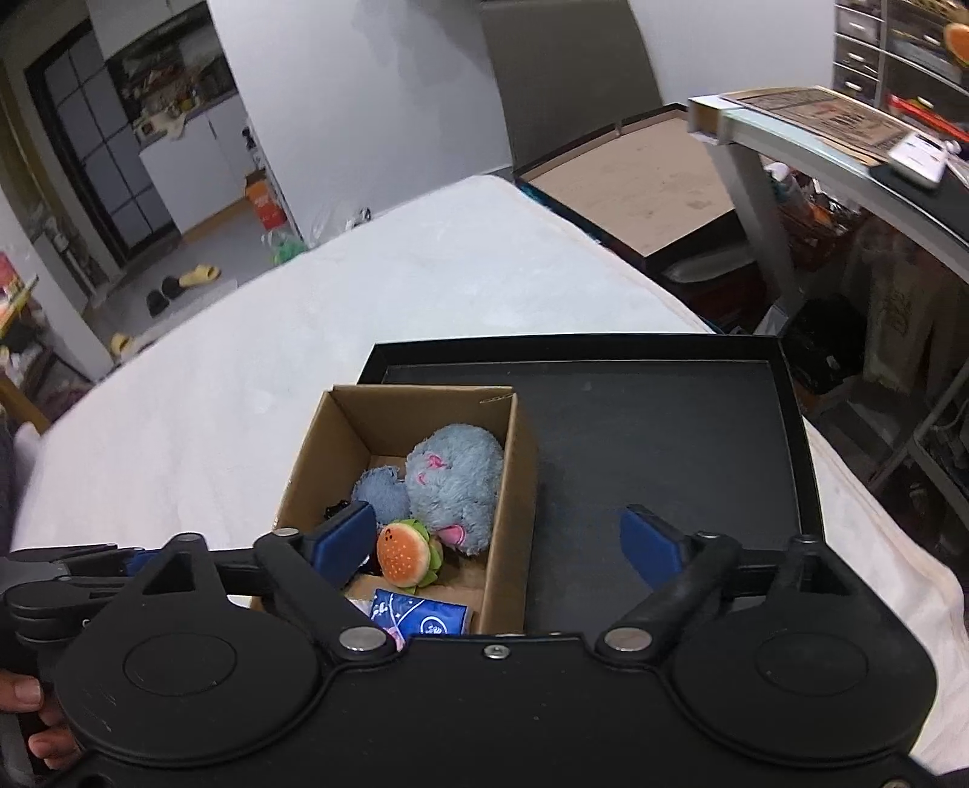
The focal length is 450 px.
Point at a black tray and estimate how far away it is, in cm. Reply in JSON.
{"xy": [688, 428], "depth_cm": 37.2}
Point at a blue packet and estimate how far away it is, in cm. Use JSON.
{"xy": [405, 616], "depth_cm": 28.5}
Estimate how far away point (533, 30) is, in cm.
65.3
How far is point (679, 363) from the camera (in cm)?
41.3
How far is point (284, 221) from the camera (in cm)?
192.5
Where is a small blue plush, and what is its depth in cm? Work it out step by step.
Position in the image: (452, 477)
Edges: (441, 542), (460, 423)
Span in the image = √((460 - 441)² + (542 - 423)²) = 121 px
Actual span ≈ 8.9 cm
Distance from the camera = focal length · actual span / span in the image = 450 · 8.9 / 121 = 33.1 cm
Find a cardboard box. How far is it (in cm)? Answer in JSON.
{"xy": [361, 428], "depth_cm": 37.5}
